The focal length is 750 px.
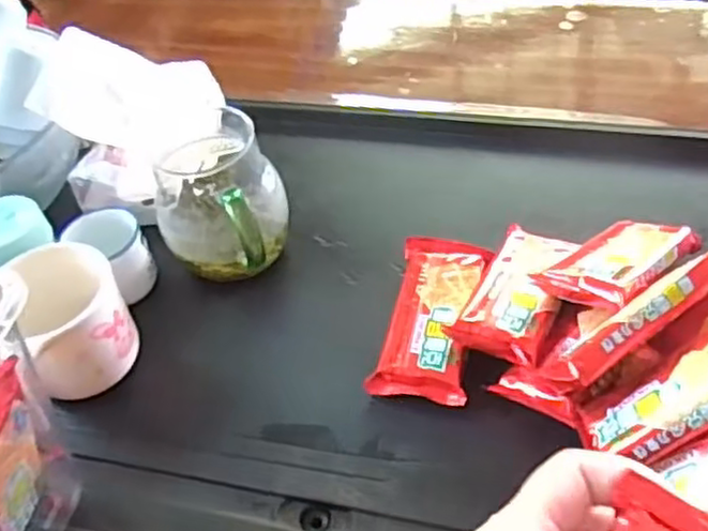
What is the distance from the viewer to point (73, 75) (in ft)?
1.70

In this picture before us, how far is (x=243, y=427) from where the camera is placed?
0.44 metres

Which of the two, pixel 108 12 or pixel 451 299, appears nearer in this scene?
pixel 451 299

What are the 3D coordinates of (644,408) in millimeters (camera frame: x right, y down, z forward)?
(138, 68, 350)

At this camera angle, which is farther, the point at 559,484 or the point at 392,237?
the point at 392,237

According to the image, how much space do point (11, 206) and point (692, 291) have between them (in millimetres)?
401

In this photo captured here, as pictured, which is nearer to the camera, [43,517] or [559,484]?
[559,484]

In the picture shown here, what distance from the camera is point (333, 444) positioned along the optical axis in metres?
0.43

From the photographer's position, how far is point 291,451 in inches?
16.82

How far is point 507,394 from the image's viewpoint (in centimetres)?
42.2

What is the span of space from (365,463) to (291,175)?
262 mm

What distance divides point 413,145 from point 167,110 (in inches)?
7.69

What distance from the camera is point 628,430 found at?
1.130ft

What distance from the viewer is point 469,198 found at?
22.00 inches

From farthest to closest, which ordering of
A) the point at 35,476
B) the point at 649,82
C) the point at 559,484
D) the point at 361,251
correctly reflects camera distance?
the point at 649,82 → the point at 361,251 → the point at 35,476 → the point at 559,484

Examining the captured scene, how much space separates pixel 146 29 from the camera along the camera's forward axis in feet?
2.53

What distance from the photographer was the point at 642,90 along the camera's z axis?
2.013 ft

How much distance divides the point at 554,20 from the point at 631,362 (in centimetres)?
39.5

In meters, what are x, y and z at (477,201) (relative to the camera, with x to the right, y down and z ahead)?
(0.091, -0.047, 0.554)

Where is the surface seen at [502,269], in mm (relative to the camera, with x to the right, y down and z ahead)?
(94, 2, 470)

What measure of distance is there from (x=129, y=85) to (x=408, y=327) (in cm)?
27.2

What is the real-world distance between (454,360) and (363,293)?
9.6cm

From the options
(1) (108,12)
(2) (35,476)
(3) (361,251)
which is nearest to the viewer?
(2) (35,476)
